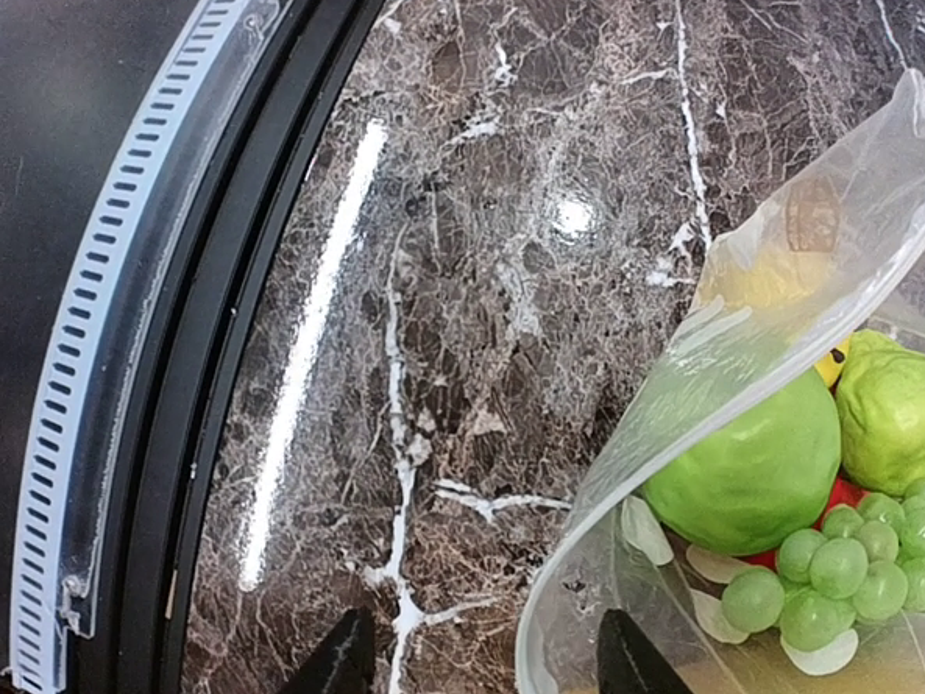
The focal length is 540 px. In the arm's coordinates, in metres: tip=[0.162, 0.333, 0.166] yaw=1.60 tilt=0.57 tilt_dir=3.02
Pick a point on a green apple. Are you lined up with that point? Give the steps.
Green apple: pixel (747, 474)
Going straight down, the gripper lands at: (457, 512)
Offset right in the picture ≈ 0.085 m
Offset up in the picture ≈ 0.024 m
Picture right, in the arm's axes = (cos(yaw), sin(yaw)) = (cos(1.60), sin(1.60)) = (-0.029, 1.000)
Picture up, in the arm's axes = (-sin(yaw), cos(yaw)) = (-1.000, -0.029)
Move = offset right × picture right + offset up × picture up = 0.085 × (-0.029, 1.000) + 0.024 × (-1.000, -0.029) = (-0.026, 0.084) m
Target = tip + move = (0.162, 0.333) + (-0.026, 0.084) = (0.136, 0.417) m
Distance to move = √((-0.026)² + 0.084²) = 0.088 m
Lined up (within 0.02 m)? 0.088 ≥ 0.02, so no
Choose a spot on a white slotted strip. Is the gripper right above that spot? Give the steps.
White slotted strip: pixel (66, 354)
Going straight down, the gripper lands at: (457, 512)
Offset right in the picture ≈ -0.222 m
Offset up in the picture ≈ 0.075 m
Picture right, in the arm's axes = (cos(yaw), sin(yaw)) = (cos(1.60), sin(1.60)) = (-0.029, 1.000)
Picture up, in the arm's axes = (-sin(yaw), cos(yaw)) = (-1.000, -0.029)
Move = offset right × picture right + offset up × picture up = -0.222 × (-0.029, 1.000) + 0.075 × (-1.000, -0.029) = (-0.069, -0.224) m
Target = tip + move = (0.162, 0.333) + (-0.069, -0.224) = (0.093, 0.109) m
Distance to move = √((-0.069)² + (-0.224)²) = 0.234 m
Lined up (within 0.02 m)? 0.234 ≥ 0.02, so no
